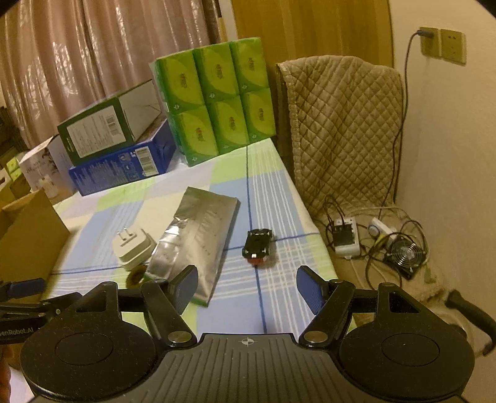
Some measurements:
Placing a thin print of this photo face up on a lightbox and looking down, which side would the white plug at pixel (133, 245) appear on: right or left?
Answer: Left.
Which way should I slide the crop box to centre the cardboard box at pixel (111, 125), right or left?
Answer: Left.
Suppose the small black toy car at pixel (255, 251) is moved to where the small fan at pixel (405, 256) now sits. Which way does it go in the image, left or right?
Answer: Right.
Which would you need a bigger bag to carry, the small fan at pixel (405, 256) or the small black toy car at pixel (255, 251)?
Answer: The small fan.
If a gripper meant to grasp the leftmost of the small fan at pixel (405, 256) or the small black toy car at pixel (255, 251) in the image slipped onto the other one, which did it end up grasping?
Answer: The small fan.
